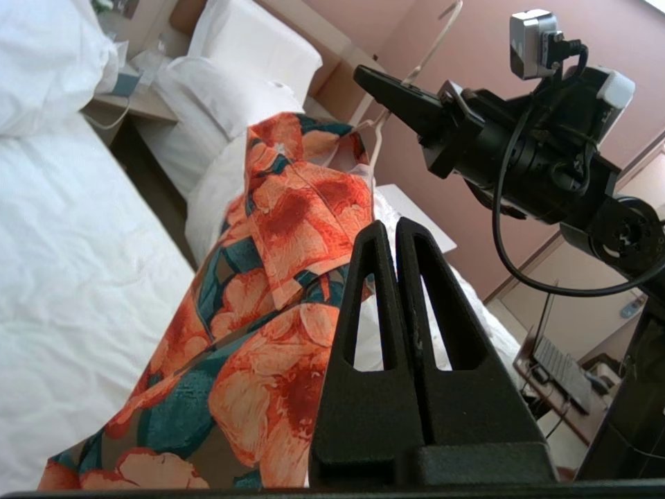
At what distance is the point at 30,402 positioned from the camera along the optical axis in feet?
1.90

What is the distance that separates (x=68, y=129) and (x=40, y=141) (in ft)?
0.41

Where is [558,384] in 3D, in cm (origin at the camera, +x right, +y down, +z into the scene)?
(67.6, 40.4, 130.2)

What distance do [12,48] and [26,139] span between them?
194 mm

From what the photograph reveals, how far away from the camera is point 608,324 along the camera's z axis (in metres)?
3.49

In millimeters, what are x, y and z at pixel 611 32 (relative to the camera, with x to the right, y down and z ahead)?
(1376, -1068, 2148)

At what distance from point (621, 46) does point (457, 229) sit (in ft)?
3.99

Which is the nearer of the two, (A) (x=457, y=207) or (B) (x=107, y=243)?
(B) (x=107, y=243)

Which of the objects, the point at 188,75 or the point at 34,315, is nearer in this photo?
the point at 34,315

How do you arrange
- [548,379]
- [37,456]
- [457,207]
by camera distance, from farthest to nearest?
[457,207]
[548,379]
[37,456]

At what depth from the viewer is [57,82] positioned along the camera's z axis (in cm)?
98.1

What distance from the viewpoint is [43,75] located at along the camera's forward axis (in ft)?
3.10

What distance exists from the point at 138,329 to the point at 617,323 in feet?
12.37

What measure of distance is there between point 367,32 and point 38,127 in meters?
2.13

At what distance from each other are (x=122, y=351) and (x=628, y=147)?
2.40 meters

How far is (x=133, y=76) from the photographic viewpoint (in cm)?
159.8

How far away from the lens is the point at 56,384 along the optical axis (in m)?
0.61

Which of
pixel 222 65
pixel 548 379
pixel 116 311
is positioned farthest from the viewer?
pixel 222 65

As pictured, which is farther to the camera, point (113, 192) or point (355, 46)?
point (355, 46)

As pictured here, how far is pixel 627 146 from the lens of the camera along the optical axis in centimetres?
215.5

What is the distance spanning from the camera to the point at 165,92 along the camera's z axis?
180.6cm

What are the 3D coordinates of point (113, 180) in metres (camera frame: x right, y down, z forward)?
(-0.510, -0.161, 1.069)

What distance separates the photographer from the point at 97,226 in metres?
0.91
